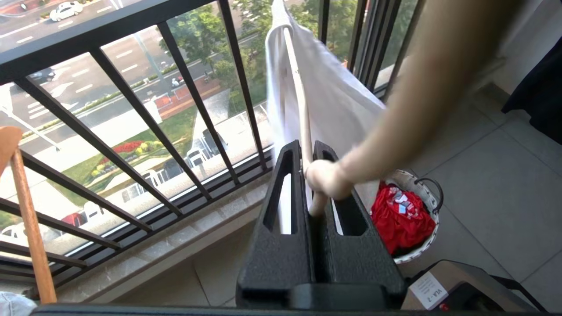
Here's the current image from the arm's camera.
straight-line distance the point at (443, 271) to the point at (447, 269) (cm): 1.7
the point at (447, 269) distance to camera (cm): 97.8
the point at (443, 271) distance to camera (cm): 97.4
